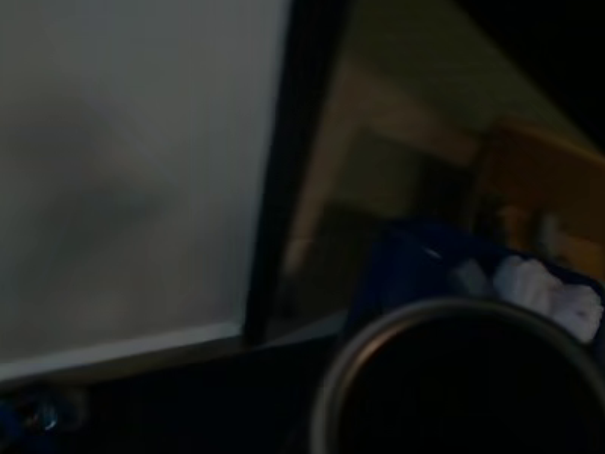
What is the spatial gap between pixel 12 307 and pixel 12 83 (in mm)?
264

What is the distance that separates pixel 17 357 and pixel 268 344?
0.982 ft

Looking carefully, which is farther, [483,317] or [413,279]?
[413,279]

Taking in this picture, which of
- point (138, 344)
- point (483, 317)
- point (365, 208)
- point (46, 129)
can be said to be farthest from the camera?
point (365, 208)

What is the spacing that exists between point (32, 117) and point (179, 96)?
0.08 metres

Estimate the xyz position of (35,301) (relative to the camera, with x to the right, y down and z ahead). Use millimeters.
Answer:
(-221, 63, 526)

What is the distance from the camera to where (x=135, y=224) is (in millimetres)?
463

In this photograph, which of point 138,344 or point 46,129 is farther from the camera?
point 138,344

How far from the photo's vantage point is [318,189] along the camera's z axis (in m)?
0.91

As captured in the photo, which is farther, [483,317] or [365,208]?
[365,208]

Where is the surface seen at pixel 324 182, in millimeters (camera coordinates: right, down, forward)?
(34, -66, 918)

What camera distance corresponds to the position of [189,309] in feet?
2.05

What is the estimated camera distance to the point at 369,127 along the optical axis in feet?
3.18

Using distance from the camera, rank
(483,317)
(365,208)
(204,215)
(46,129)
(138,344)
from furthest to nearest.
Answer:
(365,208) > (138,344) > (204,215) > (46,129) > (483,317)

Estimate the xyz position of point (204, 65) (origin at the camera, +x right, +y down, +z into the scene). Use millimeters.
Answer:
(-52, -87, 342)

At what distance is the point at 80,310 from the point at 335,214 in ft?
1.40

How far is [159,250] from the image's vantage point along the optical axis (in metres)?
0.51

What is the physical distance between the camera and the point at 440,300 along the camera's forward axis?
0.263 ft

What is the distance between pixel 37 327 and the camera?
1.862 ft

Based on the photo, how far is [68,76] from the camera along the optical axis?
323mm

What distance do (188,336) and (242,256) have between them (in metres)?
0.18

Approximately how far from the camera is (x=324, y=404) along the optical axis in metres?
0.07

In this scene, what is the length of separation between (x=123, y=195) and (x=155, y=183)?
2.3cm
